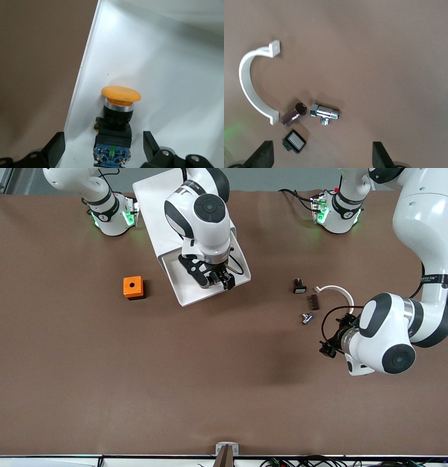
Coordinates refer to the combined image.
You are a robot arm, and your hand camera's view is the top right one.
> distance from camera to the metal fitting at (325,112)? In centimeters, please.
about 34 centimeters
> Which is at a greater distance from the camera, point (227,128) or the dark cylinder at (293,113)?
point (227,128)
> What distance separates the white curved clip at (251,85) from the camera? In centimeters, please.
about 40 centimeters
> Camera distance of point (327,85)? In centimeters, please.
about 33 centimeters
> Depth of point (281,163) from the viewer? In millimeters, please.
about 497 millimeters
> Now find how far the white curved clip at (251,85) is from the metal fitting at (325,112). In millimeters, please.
about 196 millimeters
